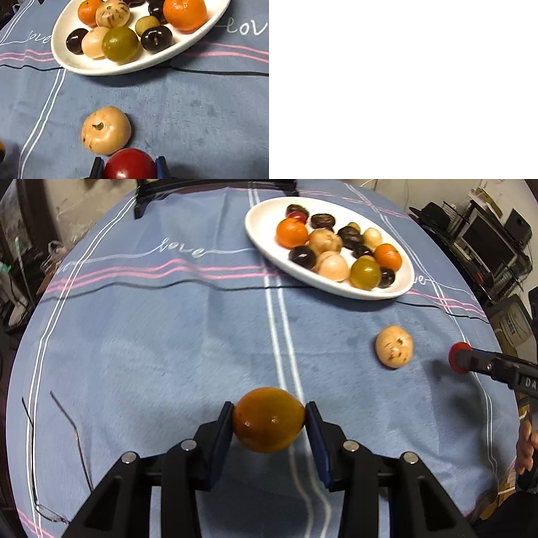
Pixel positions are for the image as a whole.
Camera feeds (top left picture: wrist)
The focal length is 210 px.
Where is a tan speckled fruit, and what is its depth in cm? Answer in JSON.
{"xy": [105, 130], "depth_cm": 17.8}
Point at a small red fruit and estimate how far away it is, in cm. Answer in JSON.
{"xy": [129, 175], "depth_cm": 10.5}
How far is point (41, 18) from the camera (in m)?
0.418
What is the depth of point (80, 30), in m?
0.253
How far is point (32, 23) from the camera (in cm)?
42.9
